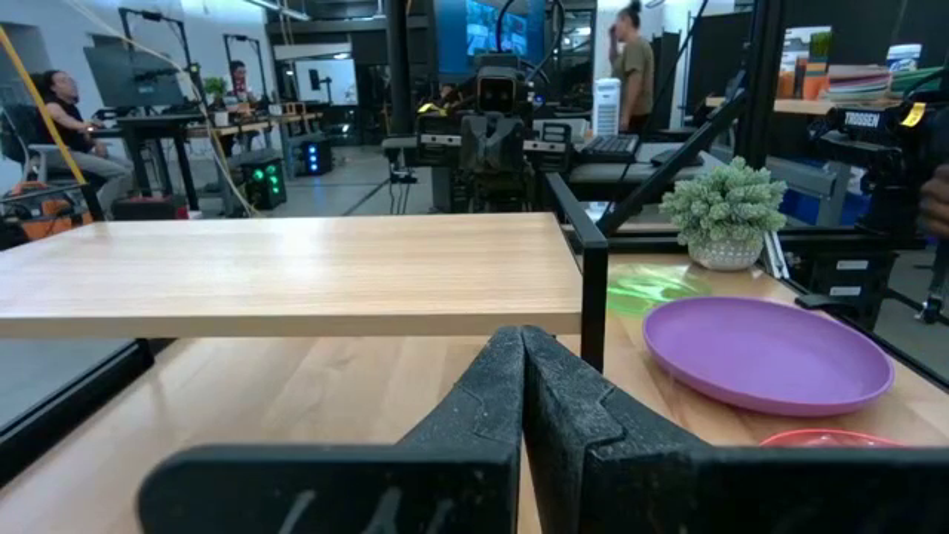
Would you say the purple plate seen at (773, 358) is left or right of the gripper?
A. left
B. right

B

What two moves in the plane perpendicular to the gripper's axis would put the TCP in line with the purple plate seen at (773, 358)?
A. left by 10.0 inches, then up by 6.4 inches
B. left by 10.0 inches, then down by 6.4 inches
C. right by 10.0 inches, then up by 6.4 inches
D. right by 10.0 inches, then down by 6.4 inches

D

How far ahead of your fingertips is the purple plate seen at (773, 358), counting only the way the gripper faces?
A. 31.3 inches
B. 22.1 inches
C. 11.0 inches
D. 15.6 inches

C

